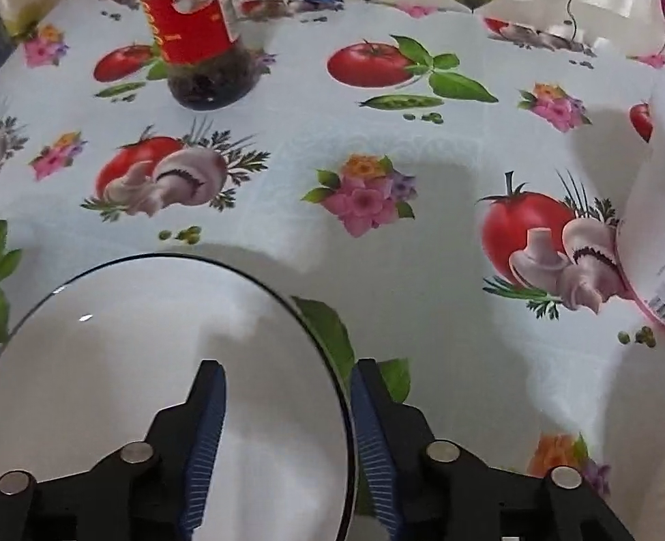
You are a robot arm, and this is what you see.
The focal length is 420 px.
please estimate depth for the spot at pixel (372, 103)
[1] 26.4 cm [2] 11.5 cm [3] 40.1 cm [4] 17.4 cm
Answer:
1
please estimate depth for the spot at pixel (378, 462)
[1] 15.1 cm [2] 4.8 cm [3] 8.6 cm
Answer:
3
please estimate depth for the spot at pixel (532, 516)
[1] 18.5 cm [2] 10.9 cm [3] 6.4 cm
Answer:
3
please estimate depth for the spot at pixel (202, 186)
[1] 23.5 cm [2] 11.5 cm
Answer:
1
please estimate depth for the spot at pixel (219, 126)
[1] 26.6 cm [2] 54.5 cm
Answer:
1
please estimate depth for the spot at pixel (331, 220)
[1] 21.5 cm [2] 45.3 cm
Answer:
1
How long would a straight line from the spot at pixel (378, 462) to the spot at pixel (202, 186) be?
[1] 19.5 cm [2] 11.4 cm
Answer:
1
